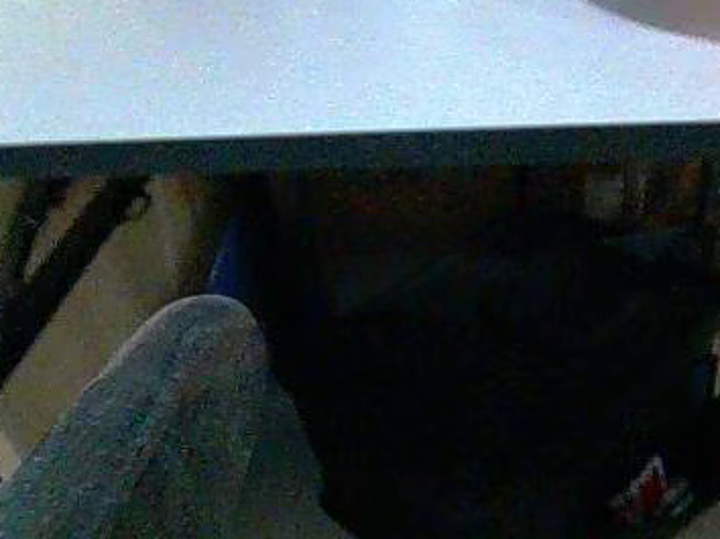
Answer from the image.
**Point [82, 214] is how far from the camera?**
781mm

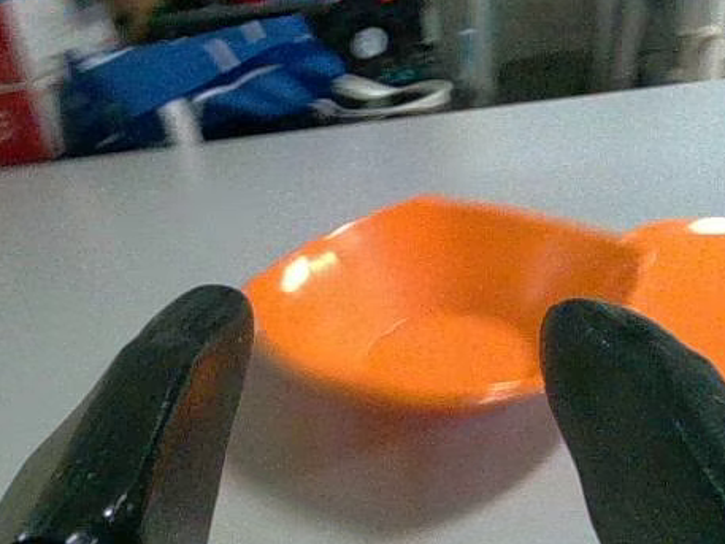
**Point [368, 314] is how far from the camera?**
361mm

